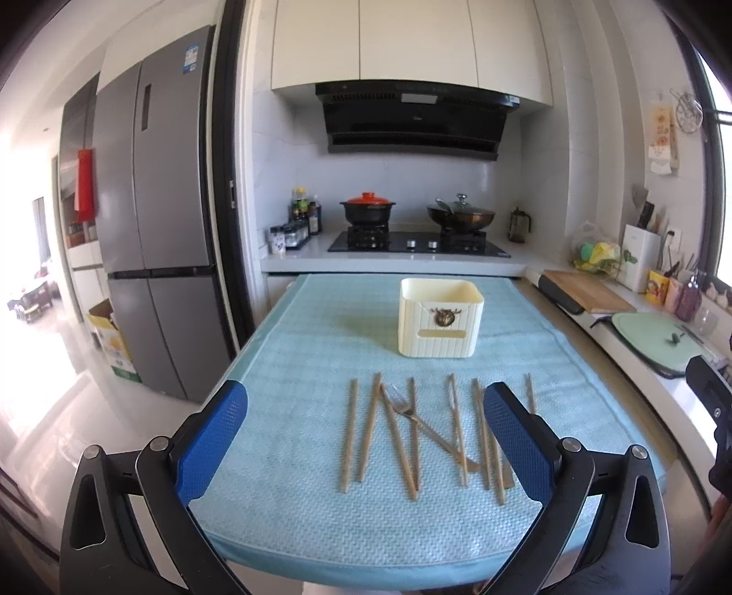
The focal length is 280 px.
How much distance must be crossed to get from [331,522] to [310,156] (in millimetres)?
1547

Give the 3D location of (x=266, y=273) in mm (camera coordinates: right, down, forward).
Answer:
(-378, -117, 1048)

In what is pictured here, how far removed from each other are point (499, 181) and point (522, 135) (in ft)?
1.052

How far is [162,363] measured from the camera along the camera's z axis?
1.231 metres

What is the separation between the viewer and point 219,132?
0.749 meters

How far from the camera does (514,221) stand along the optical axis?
1.321 metres

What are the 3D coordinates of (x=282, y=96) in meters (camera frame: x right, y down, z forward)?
(-0.380, -0.962, 1.017)

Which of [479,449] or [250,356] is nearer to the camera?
[479,449]

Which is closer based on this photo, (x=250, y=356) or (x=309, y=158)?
(x=250, y=356)

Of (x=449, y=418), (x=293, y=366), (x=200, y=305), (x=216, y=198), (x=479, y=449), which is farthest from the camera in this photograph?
(x=200, y=305)

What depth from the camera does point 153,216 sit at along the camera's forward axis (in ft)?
2.972

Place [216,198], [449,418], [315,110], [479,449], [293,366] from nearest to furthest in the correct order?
[479,449] < [449,418] < [293,366] < [216,198] < [315,110]

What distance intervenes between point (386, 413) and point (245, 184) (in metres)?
0.844

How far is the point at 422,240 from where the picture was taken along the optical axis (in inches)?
49.92

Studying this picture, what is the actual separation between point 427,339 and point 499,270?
0.608 meters

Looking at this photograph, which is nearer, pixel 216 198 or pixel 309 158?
pixel 216 198

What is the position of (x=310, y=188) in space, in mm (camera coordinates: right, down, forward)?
(-290, -626, 1434)

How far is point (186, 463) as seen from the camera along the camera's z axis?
61mm

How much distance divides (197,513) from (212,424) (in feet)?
1.007

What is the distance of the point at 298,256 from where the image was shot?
1.051 metres

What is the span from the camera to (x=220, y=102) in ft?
2.292

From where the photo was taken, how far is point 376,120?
3.708ft

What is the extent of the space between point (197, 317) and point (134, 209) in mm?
589
